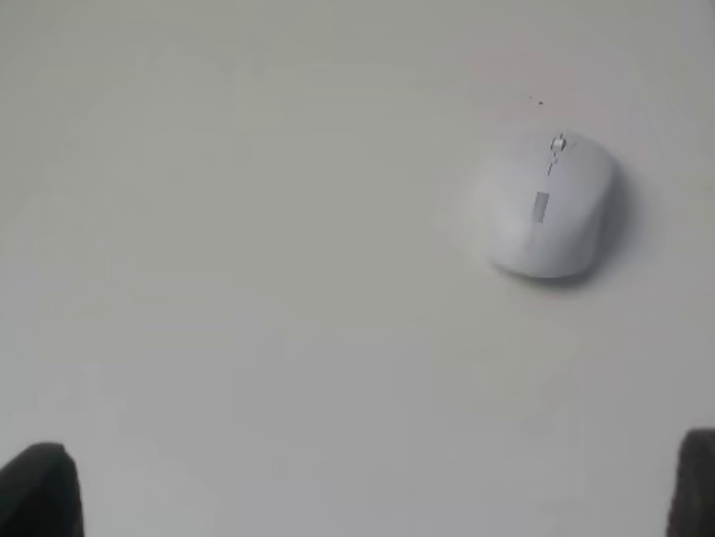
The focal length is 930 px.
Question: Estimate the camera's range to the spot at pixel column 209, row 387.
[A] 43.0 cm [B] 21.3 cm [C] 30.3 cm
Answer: [A]

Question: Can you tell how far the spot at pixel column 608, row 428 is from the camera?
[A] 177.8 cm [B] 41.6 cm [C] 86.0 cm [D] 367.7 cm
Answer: [B]

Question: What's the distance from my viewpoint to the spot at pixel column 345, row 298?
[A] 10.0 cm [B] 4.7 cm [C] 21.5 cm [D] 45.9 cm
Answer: [D]

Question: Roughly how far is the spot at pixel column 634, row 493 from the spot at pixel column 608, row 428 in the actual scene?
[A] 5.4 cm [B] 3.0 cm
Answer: [B]

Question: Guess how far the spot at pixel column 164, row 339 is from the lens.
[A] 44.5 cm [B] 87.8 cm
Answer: [A]

